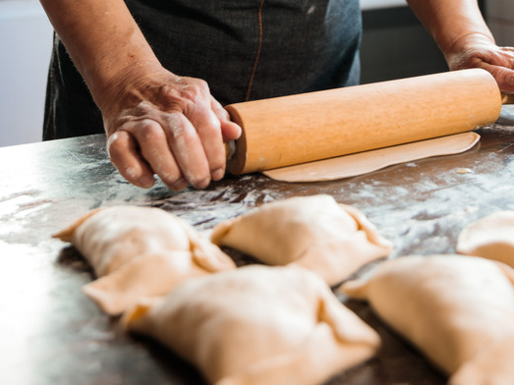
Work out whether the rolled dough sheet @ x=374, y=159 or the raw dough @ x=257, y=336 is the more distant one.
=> the rolled dough sheet
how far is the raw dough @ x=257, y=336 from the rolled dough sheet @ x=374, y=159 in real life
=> approx. 13.1 inches
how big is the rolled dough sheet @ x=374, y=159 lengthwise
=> approx. 7.6 inches
